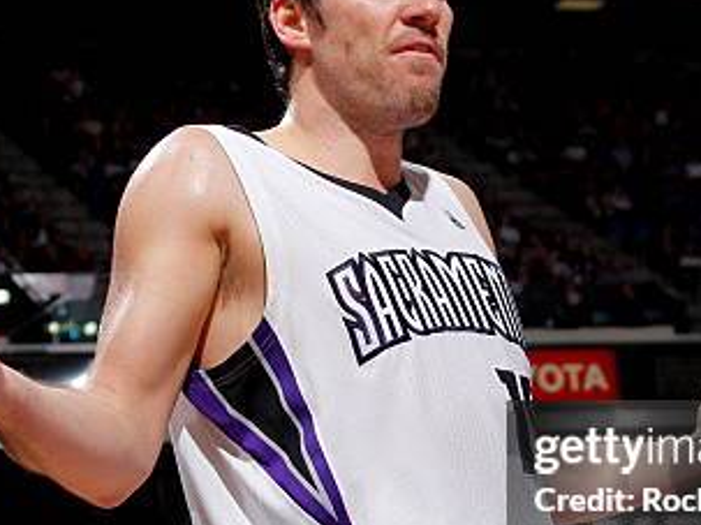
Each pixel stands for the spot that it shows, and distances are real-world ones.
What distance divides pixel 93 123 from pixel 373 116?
73.3ft

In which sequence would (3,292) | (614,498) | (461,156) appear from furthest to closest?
(461,156)
(3,292)
(614,498)

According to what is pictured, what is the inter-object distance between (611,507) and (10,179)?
21078 mm

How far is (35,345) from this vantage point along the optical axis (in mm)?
17623

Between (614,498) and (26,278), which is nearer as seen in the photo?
(614,498)

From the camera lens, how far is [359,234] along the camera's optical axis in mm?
2803

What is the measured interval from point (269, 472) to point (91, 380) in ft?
0.90

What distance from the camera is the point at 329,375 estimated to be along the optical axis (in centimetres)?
266

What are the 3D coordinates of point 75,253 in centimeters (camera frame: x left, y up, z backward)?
(291, 10, -2112)

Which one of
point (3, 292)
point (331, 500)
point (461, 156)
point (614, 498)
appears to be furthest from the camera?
point (461, 156)

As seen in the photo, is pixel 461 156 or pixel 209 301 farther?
pixel 461 156

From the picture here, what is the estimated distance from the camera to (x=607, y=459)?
3.12 m

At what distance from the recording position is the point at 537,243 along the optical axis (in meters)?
23.6

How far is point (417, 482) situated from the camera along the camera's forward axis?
264 cm

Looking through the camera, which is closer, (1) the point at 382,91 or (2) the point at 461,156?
(1) the point at 382,91

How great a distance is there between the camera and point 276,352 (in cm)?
268

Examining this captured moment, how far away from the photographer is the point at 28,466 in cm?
243

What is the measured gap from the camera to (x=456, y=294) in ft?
9.27

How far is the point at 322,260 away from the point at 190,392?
0.83ft

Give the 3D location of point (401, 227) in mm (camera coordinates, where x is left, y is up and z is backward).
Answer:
(-74, 50, -2886)

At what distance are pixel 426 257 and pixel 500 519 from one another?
40cm

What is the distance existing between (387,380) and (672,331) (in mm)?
17557

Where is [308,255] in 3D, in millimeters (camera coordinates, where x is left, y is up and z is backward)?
(57, 9, -2721)
